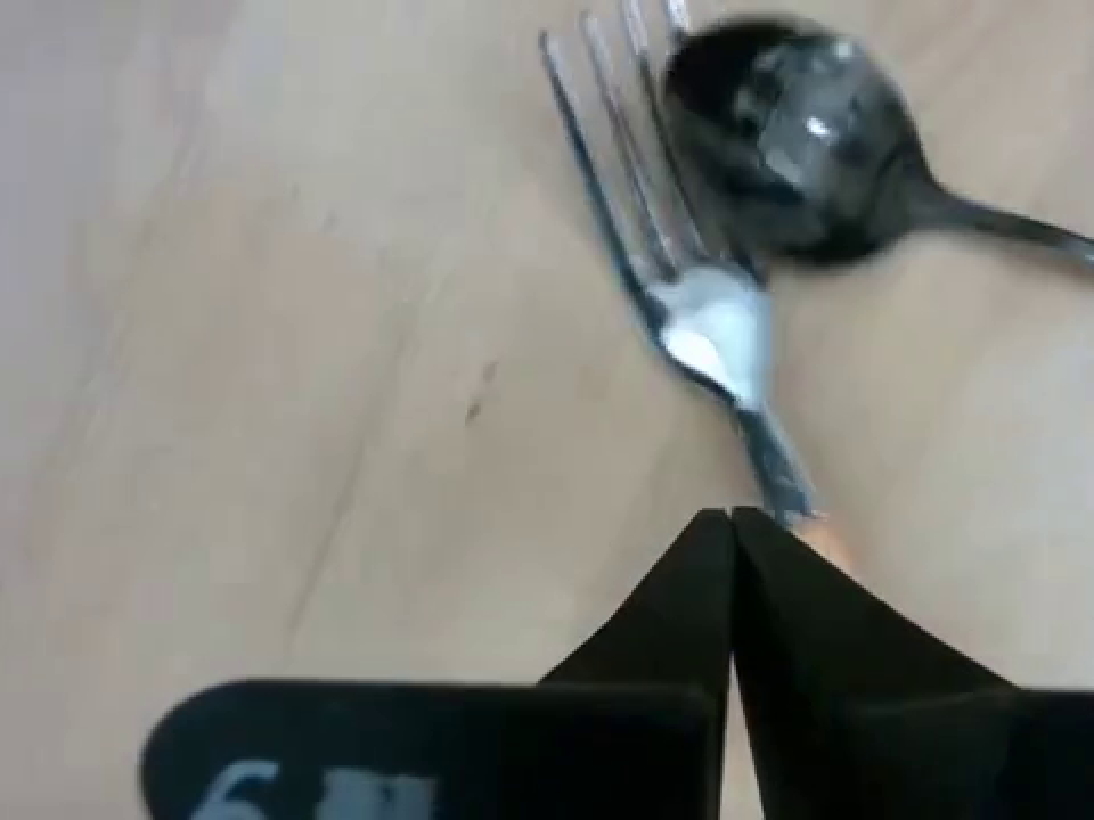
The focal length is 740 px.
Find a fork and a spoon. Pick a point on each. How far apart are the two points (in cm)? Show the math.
Fork: at (689, 281), depth ≈ 12.7 cm
Spoon: at (792, 126), depth ≈ 11.7 cm
Offset across the image ≈ 2.8 cm
Depth offset = 12.7 - 11.7 = 1.0 cm
Total distance = √(offset across the image² + depth offset²) = √(2.8² + 1.0²) = 3.0 cm
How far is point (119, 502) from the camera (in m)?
0.118
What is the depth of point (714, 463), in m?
0.132
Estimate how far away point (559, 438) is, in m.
0.128
